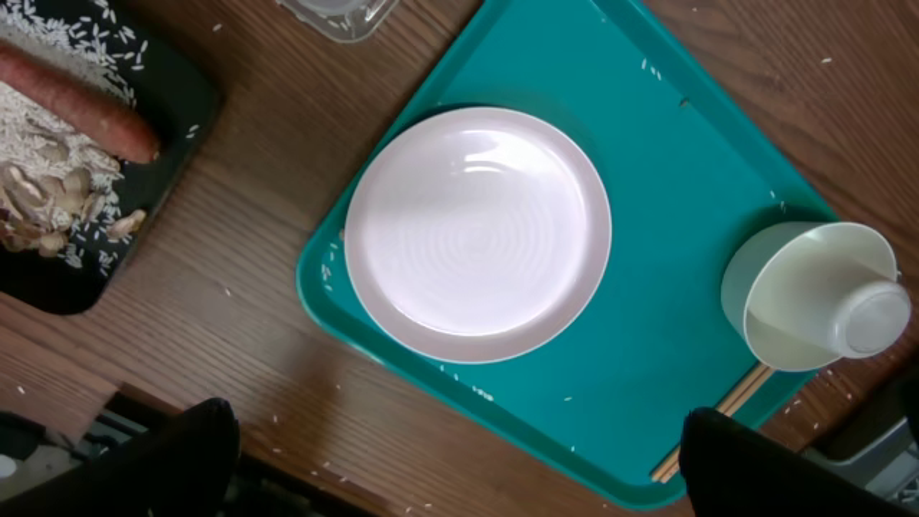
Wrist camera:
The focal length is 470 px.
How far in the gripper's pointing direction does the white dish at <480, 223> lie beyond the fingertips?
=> 24.3cm
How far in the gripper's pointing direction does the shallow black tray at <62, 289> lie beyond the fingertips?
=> 20.1cm
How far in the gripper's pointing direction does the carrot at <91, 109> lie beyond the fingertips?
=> 19.8cm
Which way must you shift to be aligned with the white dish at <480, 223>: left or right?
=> right
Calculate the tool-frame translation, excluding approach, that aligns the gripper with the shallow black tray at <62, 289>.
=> left: 27.1cm, down: 8.3cm
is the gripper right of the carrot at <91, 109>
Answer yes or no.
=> yes
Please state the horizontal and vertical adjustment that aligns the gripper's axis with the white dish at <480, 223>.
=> right: 1.3cm, down: 5.2cm
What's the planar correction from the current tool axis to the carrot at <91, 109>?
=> left: 20.7cm, up: 3.4cm
